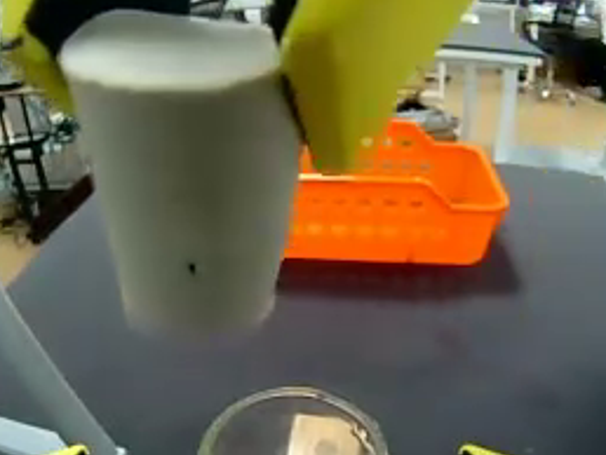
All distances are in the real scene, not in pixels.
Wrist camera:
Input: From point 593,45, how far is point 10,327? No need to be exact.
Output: ~490cm
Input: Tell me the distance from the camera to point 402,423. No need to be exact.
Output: ~29cm
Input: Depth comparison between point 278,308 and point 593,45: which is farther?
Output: point 593,45
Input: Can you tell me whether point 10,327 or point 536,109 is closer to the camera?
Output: point 10,327
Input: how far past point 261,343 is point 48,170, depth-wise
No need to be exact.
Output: ~196cm
